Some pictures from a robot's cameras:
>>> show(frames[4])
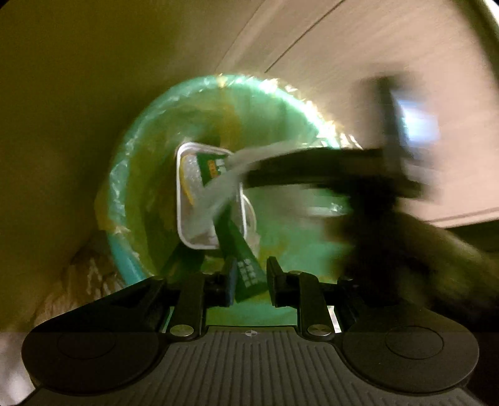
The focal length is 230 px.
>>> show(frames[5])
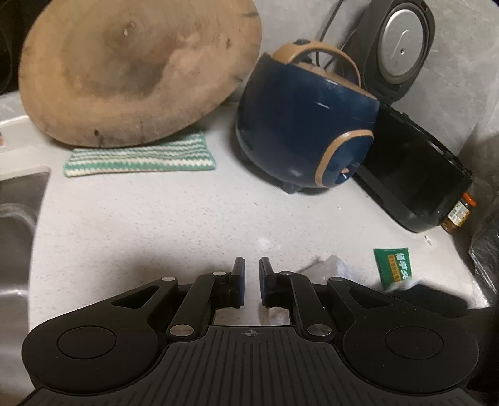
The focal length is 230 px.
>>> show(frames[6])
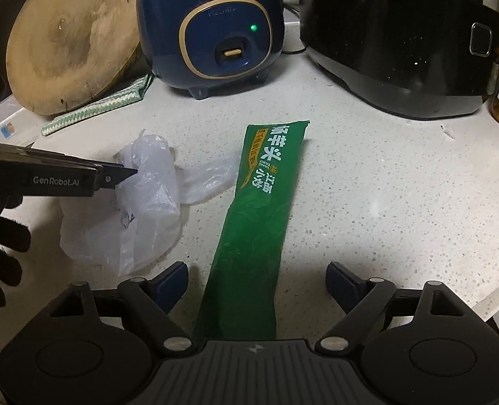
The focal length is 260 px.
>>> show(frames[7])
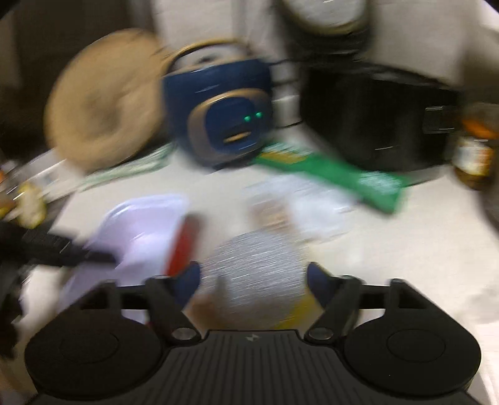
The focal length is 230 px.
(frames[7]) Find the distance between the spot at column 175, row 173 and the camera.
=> Approx. 41.9 cm.
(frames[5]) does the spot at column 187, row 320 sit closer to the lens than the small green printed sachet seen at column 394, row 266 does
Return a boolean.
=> True
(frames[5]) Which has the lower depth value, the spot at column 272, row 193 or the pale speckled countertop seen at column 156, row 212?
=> The pale speckled countertop seen at column 156, row 212.
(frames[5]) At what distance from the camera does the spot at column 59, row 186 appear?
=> Approx. 23.5 cm.
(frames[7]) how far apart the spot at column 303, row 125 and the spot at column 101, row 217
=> Approx. 40.0 cm.
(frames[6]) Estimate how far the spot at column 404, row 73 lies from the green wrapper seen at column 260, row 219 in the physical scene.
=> Approx. 21.5 cm.
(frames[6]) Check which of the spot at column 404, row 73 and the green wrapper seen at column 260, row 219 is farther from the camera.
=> The spot at column 404, row 73.
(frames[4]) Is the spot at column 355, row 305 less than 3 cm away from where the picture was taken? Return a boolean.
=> False
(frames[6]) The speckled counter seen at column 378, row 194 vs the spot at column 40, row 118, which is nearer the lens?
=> The speckled counter seen at column 378, row 194.
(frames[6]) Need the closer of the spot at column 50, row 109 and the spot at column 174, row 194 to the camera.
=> The spot at column 174, row 194.
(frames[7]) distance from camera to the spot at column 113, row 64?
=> Approx. 37.2 cm.
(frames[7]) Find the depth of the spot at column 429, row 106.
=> Approx. 20.3 cm.
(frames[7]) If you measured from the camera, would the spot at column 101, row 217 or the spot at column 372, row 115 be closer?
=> The spot at column 372, row 115.
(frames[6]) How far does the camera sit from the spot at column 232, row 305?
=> Approx. 13.1 cm.
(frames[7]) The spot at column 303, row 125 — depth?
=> Approx. 40.8 cm.
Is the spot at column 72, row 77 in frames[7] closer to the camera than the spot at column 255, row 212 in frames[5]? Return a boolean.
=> False
